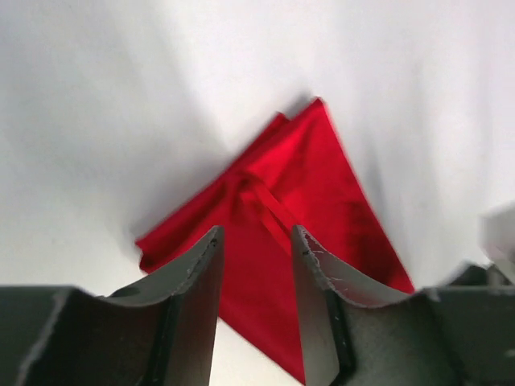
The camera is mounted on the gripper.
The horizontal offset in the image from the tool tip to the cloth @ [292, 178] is 2.7 cm to the right.
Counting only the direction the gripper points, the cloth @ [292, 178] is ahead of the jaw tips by 8.2 cm.
